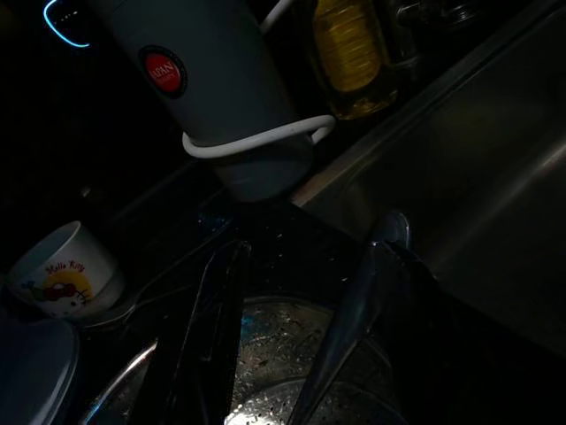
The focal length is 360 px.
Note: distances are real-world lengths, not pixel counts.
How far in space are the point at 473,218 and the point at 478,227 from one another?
0.046 ft

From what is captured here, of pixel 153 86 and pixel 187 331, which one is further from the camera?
pixel 153 86

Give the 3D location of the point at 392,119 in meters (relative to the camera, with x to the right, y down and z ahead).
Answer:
(0.122, -0.102, 0.409)

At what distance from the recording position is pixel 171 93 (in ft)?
1.030

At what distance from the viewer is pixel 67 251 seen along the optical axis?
32.8 centimetres

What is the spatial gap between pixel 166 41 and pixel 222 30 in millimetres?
45

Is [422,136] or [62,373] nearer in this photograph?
[62,373]

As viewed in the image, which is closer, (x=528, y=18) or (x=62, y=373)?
(x=62, y=373)

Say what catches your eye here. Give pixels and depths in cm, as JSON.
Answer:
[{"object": "grey canister", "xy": [213, 93], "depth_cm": 30.9}]

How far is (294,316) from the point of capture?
18.2 centimetres

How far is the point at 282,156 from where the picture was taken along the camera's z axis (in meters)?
0.353

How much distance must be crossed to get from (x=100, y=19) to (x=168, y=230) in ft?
0.744

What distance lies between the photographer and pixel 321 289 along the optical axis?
0.812 ft

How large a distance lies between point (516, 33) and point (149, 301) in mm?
527

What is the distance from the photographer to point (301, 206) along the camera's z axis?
359 mm

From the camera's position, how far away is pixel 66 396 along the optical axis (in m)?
0.277

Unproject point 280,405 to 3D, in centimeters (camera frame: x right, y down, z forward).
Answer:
(-0.2, 9.6, 17.6)

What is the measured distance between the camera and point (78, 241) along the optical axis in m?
0.339
